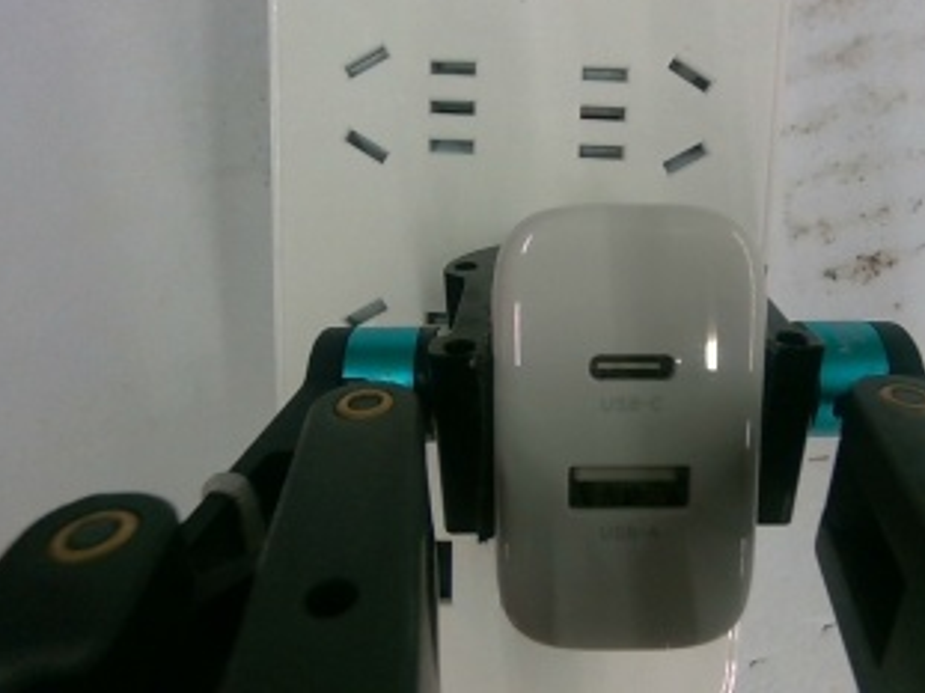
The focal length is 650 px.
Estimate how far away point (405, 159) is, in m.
0.11
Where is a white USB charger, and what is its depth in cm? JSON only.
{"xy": [629, 426], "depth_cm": 7.8}
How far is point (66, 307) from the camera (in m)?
0.14
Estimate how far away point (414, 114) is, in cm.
10.8
